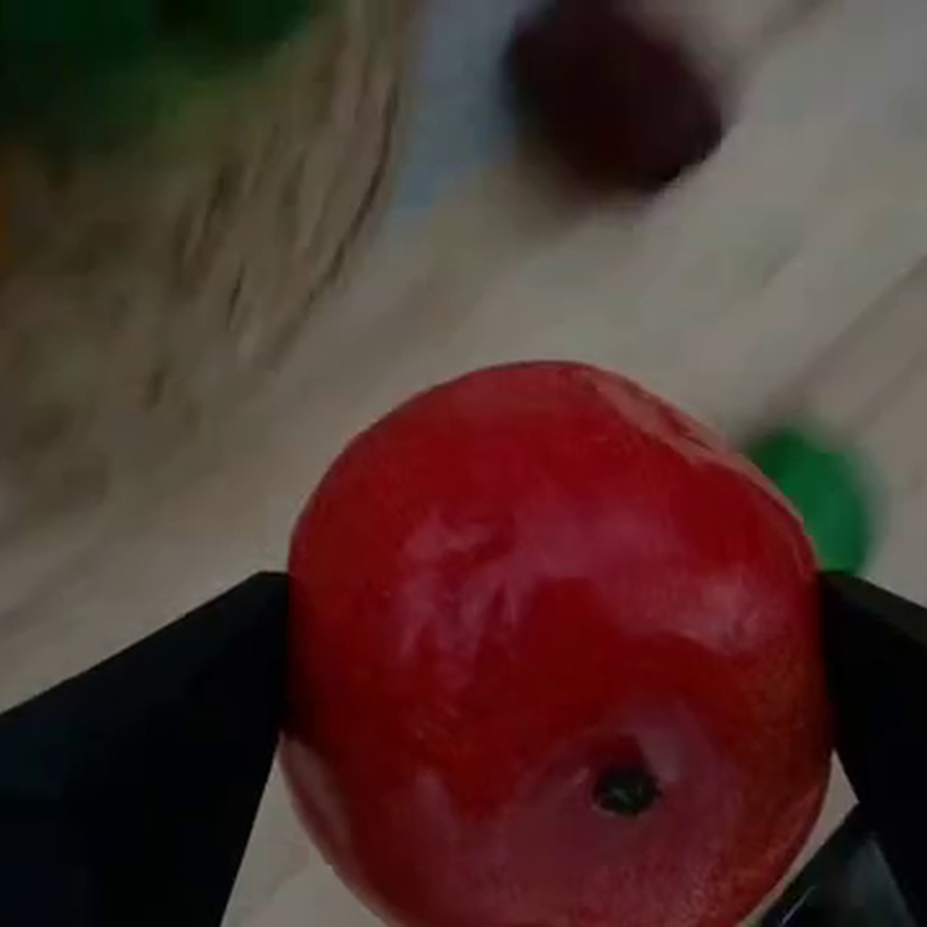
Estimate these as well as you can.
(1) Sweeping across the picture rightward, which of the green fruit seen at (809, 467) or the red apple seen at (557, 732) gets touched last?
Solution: the green fruit
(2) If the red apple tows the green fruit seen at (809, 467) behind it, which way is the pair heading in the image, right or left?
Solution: left
